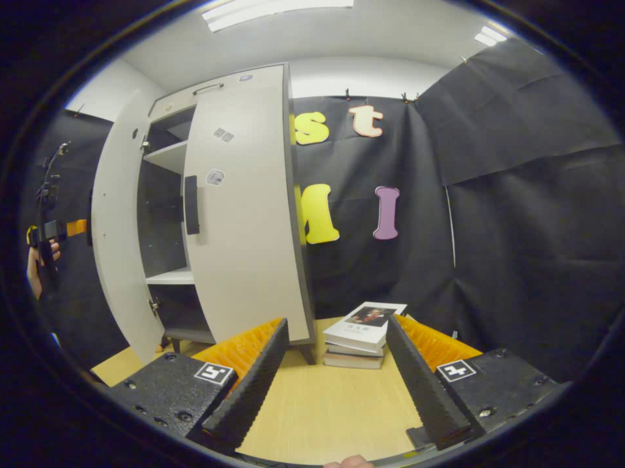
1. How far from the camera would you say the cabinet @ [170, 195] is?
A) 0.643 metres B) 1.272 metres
A)
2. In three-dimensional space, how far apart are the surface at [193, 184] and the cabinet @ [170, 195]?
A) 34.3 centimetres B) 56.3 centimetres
A)
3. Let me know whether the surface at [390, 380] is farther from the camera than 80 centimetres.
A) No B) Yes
A)
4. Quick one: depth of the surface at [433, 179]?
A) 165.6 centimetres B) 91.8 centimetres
B)
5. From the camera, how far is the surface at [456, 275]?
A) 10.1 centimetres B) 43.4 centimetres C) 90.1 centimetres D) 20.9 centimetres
C)
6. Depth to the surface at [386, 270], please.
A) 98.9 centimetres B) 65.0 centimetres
A)
